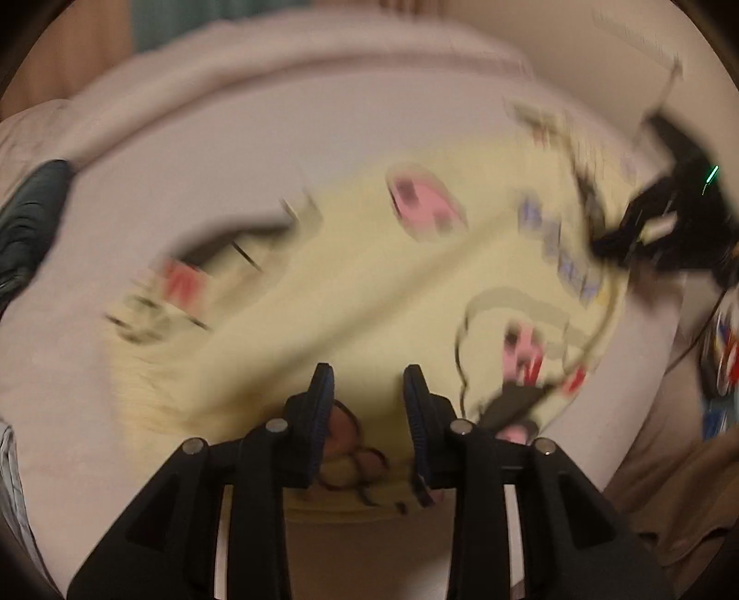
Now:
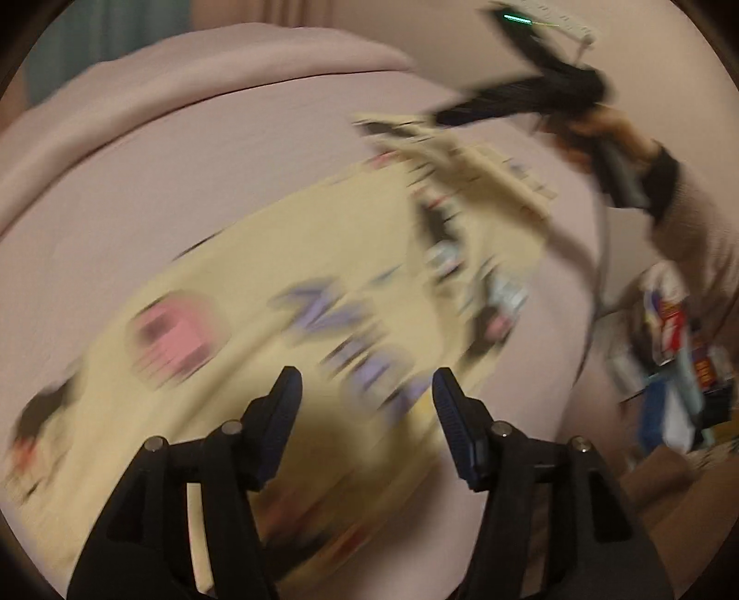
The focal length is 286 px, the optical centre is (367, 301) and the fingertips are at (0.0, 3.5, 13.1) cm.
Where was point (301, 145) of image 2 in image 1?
[476, 106]
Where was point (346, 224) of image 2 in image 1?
[532, 167]
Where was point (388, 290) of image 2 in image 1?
[570, 219]
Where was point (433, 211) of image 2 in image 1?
[581, 179]
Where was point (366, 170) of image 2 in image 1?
[530, 135]
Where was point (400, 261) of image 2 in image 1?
[574, 202]
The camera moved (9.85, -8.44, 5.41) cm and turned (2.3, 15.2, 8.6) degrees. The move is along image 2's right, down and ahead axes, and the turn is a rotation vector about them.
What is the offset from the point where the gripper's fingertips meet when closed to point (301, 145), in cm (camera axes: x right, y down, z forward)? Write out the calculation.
Match in image 1: (476, 106)
Lens distortion: too large to triangulate
Depth ≈ 27.6 cm
Right of the camera ≈ -7.4 cm
Down from the camera ≈ -17.4 cm
From the fingertips = (right, down, depth) − fingertips = (-7.4, -17.4, 27.6) − (0.0, 3.5, 13.1) = (-7.4, -20.9, 14.5) cm
Between the fingers? no
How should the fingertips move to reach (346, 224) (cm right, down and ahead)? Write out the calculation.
Match in image 1: (532, 167)
Lens distortion: too large to triangulate
Depth ≈ 21.7 cm
Right of the camera ≈ -1.7 cm
Down from the camera ≈ -6.1 cm
From the fingertips = (right, down, depth) − fingertips = (-1.7, -6.1, 21.7) − (0.0, 3.5, 13.1) = (-1.7, -9.6, 8.6) cm
Between the fingers? no
